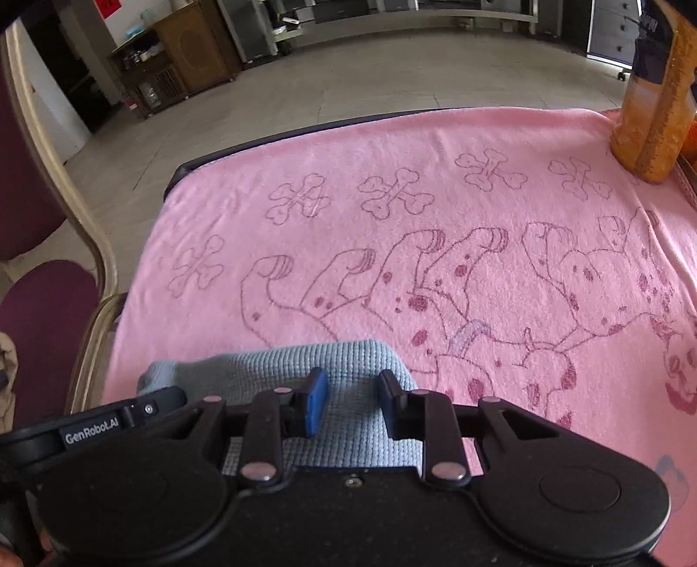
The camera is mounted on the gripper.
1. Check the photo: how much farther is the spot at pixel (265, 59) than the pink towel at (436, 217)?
51.5 inches
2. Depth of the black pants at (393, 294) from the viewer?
I'd need a view that shows the black pants, and this one doesn't.
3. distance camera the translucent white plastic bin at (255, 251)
This photo doesn't show any translucent white plastic bin.
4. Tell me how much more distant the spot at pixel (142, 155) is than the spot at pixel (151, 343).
44.7 inches
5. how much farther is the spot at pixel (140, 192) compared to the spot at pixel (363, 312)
37.6 inches
